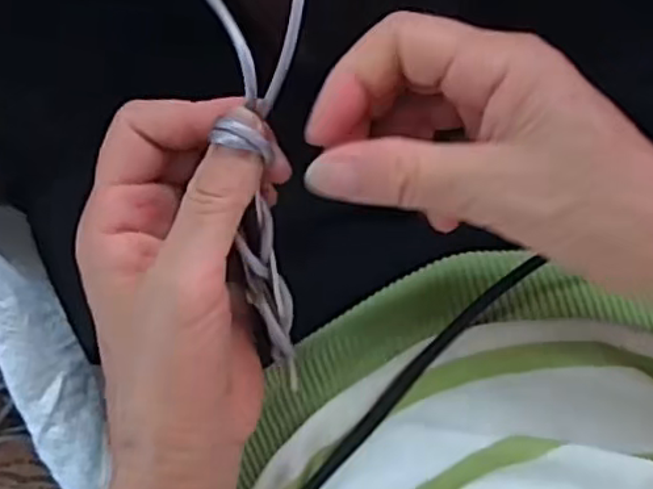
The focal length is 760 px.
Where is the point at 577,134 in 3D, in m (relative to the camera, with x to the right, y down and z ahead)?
(0.073, -0.032, 0.215)

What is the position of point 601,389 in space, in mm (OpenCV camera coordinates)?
(97, 52, 267)

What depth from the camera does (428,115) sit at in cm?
26.6

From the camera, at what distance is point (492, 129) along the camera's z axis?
9.06 inches

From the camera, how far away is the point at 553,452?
0.838ft

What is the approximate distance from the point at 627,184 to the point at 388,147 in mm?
72

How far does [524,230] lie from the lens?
226mm

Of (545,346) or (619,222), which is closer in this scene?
(619,222)

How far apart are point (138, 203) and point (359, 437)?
0.397ft

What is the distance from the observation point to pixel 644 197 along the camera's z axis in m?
0.21

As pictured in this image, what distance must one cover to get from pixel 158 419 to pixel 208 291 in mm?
44

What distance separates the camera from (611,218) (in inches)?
8.34

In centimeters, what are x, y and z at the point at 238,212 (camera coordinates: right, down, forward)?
(-2.8, -1.1, 25.5)

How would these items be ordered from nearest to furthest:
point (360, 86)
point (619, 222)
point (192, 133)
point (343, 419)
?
point (619, 222) → point (360, 86) → point (192, 133) → point (343, 419)

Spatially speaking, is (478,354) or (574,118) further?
(478,354)

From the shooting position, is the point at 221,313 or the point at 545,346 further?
the point at 545,346

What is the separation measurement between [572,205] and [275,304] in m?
0.12

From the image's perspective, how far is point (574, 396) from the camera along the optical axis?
0.27 m

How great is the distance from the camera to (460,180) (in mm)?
226

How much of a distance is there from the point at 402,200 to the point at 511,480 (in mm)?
105

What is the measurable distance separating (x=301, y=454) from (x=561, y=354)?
10.6 cm

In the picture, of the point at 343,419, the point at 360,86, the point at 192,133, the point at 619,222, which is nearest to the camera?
the point at 619,222

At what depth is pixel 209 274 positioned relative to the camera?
0.25m
